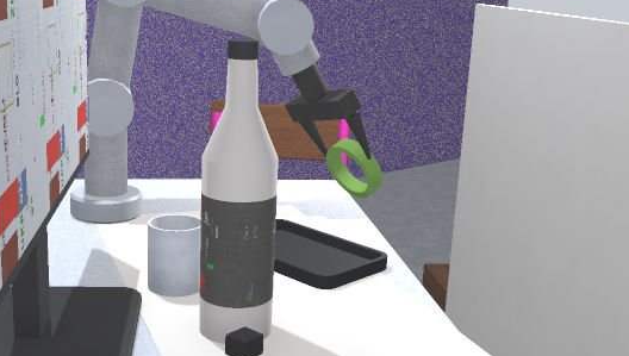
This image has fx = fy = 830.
| the monitor at column 19, row 148 ↔ the mug at column 174, row 255 distance (centimeters) | 31.1 |
| the bottle at column 238, row 208 z-depth (centimeters) | 79.4 |
| camera range to the surface at column 564, row 351 (centimeters) | 115.3 |
| farther object (the mug at column 174, row 255 | the tray at column 322, row 257) | tray |
| true distance the bottle at column 238, row 208 to the surface at column 293, row 127 (centimeters) | 167.3 |
